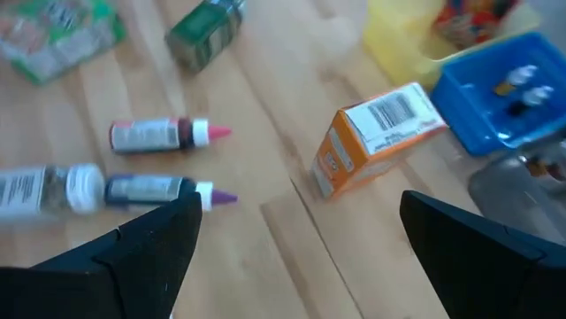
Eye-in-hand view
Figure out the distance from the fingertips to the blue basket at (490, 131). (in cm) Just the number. 27.8
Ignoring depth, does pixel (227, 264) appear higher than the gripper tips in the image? no
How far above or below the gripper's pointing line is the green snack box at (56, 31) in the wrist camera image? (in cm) up by 7.6
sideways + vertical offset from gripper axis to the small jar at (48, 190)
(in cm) left by 21.6; down by 5.9
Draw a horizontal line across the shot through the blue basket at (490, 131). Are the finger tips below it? yes
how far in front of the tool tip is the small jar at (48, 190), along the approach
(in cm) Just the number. 12.8
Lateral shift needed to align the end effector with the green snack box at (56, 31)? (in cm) left by 26.7
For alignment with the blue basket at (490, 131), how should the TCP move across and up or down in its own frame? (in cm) right by 20.3; down by 2.2
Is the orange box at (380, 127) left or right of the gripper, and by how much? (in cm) right by 5.7
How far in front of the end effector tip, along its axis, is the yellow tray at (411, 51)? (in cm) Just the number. 24.7
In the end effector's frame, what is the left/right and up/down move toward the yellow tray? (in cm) right by 13.3; up by 5.4
